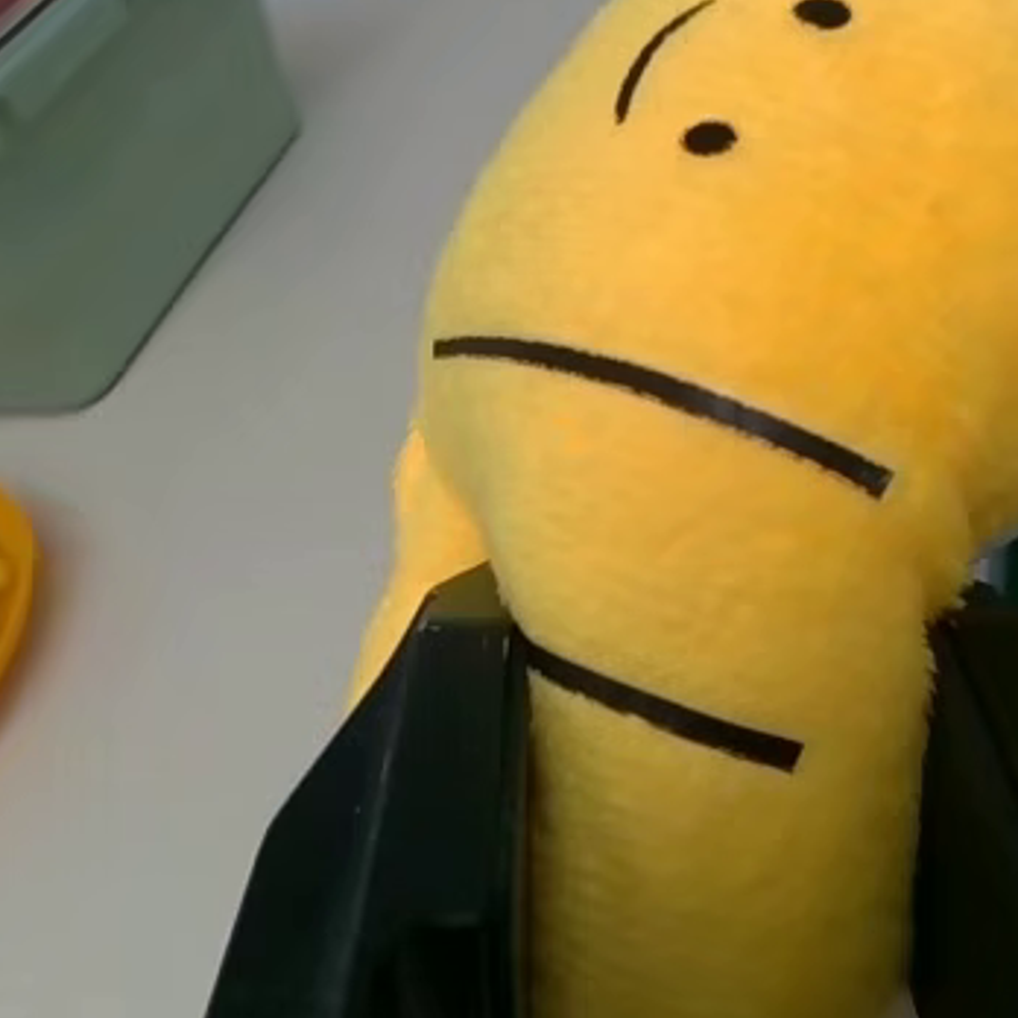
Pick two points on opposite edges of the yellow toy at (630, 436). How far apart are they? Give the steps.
True span ≈ 4.1 cm
Edges: (426, 344), (959, 586)
Span in the image = √((959 − 426)² + (586 − 344)²) = 585 px
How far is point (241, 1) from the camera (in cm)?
59.0
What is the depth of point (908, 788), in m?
0.074
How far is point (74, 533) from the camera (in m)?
0.466
